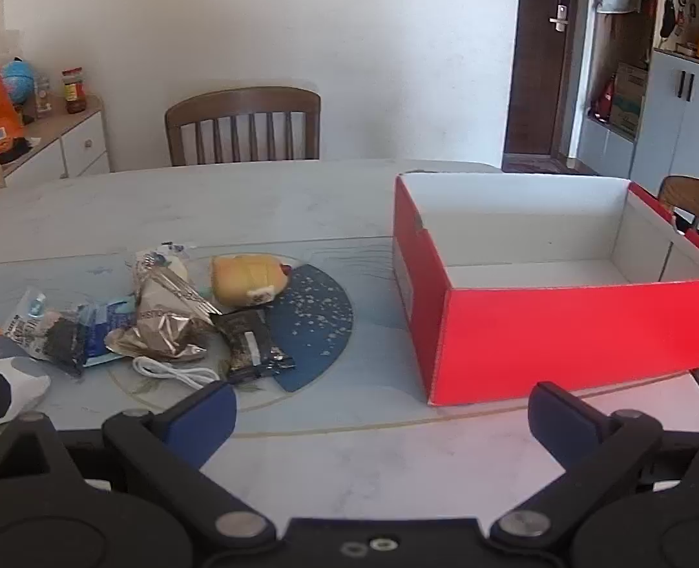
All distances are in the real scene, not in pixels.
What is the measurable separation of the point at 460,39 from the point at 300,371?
125.5 cm

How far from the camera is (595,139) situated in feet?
8.887

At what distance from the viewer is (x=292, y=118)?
1359 mm

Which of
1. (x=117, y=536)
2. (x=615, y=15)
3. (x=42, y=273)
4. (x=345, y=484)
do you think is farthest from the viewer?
(x=615, y=15)

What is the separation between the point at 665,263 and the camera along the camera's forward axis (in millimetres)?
420

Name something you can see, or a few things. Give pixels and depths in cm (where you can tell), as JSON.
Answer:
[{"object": "dark wrapped snack", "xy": [254, 346], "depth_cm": 37.4}, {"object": "open red box", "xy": [576, 335], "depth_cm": 32.0}, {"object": "yellow soft toy", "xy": [249, 278], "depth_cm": 43.9}, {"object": "coiled white cable", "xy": [173, 372]}]

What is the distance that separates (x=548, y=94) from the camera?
293.4 cm

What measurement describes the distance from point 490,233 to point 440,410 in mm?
230

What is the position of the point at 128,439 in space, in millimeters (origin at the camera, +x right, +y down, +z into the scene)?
(-41, 28, 78)

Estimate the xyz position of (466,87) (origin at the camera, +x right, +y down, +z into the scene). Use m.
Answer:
(0.355, -0.606, 1.367)

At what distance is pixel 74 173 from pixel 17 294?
79.6 cm

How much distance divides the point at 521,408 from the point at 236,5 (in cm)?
129.7

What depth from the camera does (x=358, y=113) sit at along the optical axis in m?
1.395

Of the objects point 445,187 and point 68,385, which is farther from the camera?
point 445,187

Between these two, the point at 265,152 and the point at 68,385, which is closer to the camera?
the point at 68,385

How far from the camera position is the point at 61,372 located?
14.79 inches

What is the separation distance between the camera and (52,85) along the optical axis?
121.7 cm

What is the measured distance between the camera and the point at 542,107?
2.987 metres
